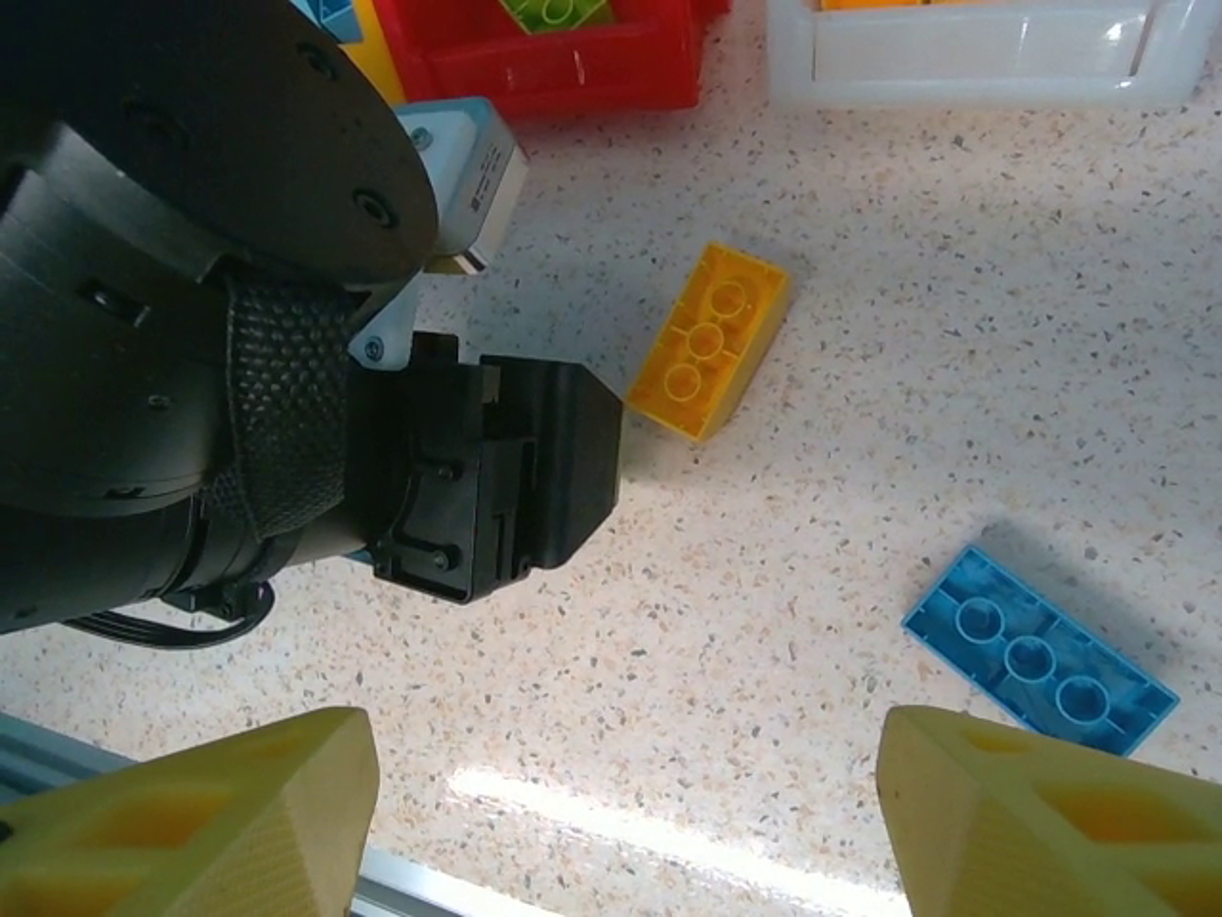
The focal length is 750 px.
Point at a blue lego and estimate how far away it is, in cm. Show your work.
Position in the image: (1072, 688)
Edges: (1006, 708), (1071, 620)
Apparent size = √((1071 − 1006)² + (708 − 620)²) = 109 px
Physical size ≈ 3.0 cm
Depth = focal length × physical size ÷ apparent size = 750 × 3.0 ÷ 109 = 20.6 cm
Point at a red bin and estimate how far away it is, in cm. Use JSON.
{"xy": [455, 48], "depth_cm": 28.3}
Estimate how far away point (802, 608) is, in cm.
25.2
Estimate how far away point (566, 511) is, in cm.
21.3
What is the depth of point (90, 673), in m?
0.369
